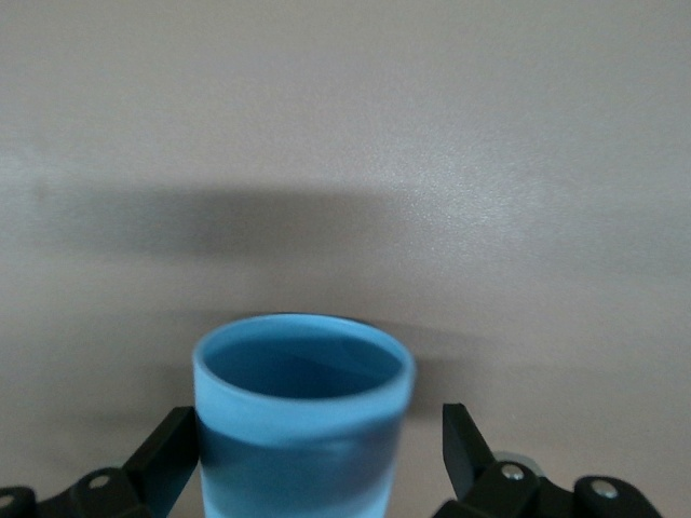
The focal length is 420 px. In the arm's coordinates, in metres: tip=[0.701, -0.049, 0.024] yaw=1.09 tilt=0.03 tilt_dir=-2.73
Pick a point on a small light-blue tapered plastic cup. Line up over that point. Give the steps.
Small light-blue tapered plastic cup: pixel (322, 445)
Going straight down, the gripper lands at: (320, 412)
Error right in the image ≈ 0.004 m
Error up in the image ≈ 0.008 m (as if seen from straight overhead; perspective puts the point's pixel below the landing spot)
Image right, in the arm's axes = (cos(yaw), sin(yaw)) = (cos(1.09), sin(1.09)) = (0.462, 0.887)
Image up, in the arm's axes = (-sin(yaw), cos(yaw)) = (-0.887, 0.462)
Move = error right · image right + error up · image up = 0.004 · (0.462, 0.887) + 0.008 · (-0.887, 0.462) = (-0.005, 0.007) m
New position = tip + move = (0.701, -0.049) + (-0.005, 0.007) = (0.696, -0.042) m
Length of the move = √((-0.005)² + 0.007²) = 0.009 m
Lined up to begin with (within 0.02 m)? 0.009 < 0.02, so yes
